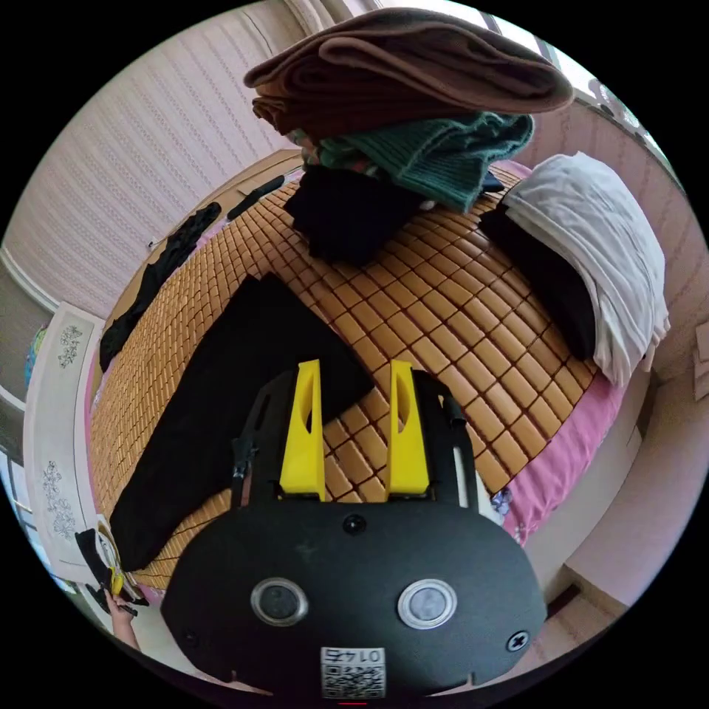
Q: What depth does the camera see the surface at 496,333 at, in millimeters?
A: 185 millimeters
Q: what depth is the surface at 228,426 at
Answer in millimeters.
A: 225 millimeters
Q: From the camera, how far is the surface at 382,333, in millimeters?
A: 220 millimeters
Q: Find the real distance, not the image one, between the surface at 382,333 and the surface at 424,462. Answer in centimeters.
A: 16.9 centimeters
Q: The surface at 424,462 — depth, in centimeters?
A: 6.4 centimeters
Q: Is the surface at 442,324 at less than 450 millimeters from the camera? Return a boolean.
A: true
